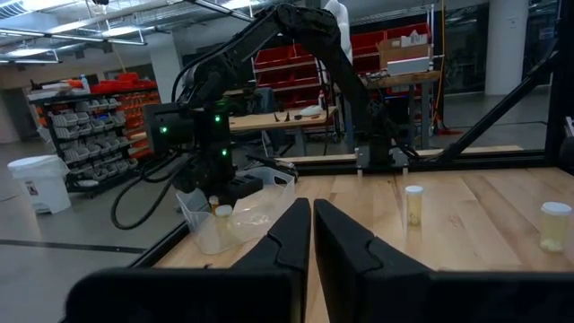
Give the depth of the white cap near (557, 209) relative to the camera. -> 14.2 inches
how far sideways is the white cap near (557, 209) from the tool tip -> right 12.8 inches
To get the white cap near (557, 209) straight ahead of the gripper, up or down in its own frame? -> down
